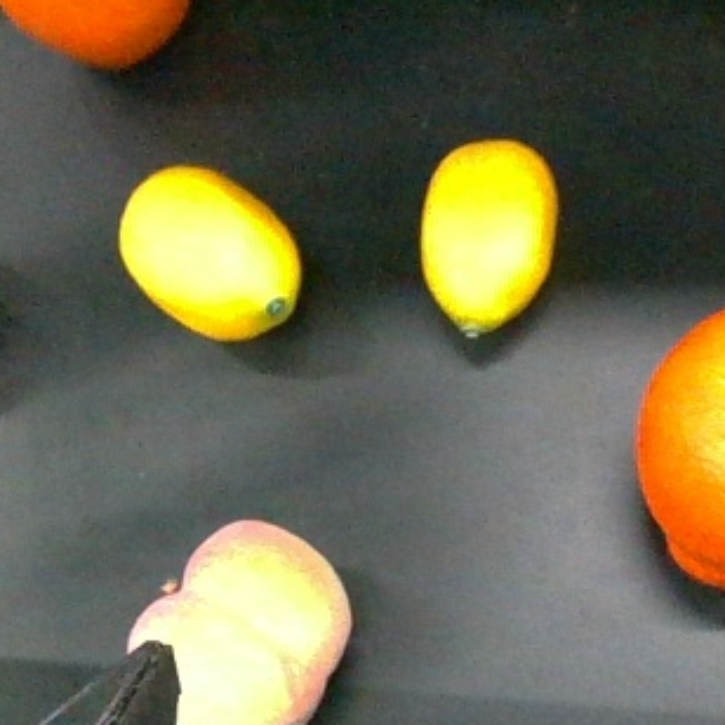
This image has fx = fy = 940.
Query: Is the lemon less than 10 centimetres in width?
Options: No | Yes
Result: Yes
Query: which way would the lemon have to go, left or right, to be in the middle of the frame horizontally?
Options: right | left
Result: right
